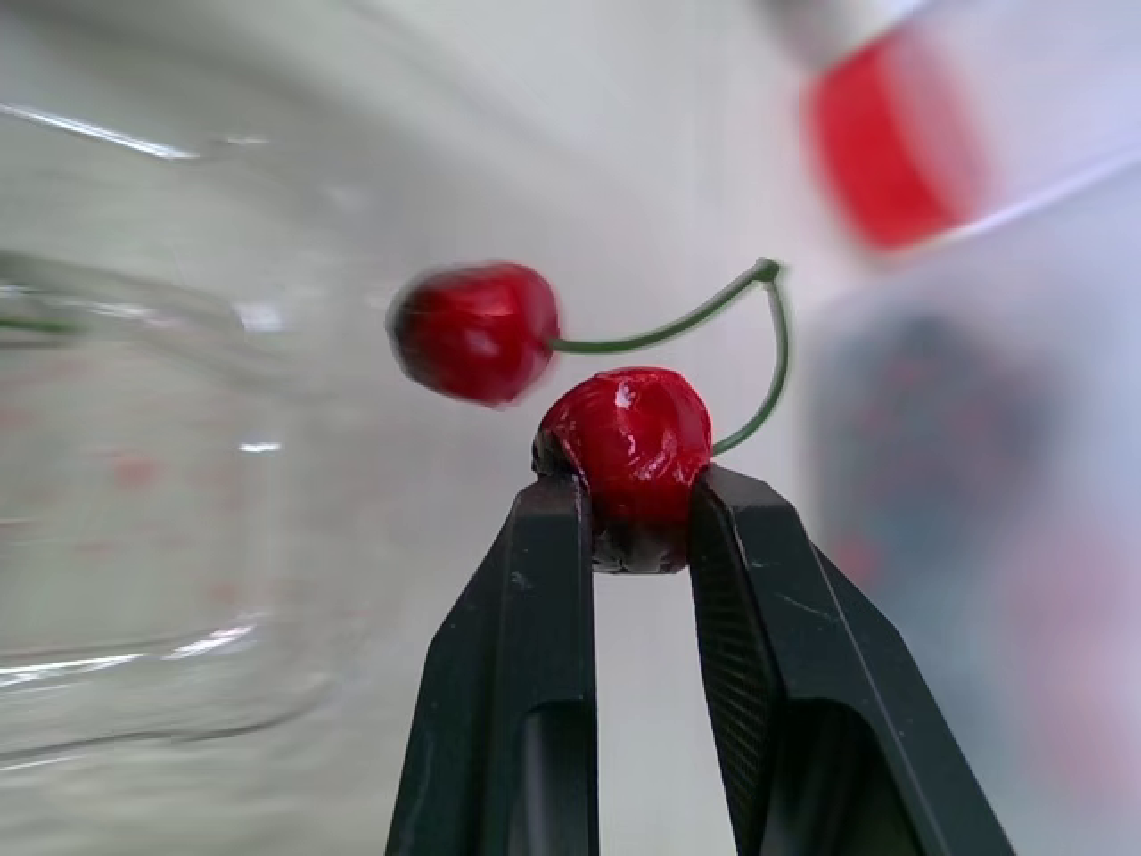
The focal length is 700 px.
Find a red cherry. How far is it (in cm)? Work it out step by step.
Location: (632, 428)
Edges: (622, 370), (622, 571)
Size in the image = 571 − 370 = 201 px
True size ≈ 2.9 cm
Depth = focal length × true size ÷ size in the image = 700 × 2.9 ÷ 201 = 10.1 cm
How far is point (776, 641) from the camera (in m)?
0.062
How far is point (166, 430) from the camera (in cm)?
22.1
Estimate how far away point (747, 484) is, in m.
0.089
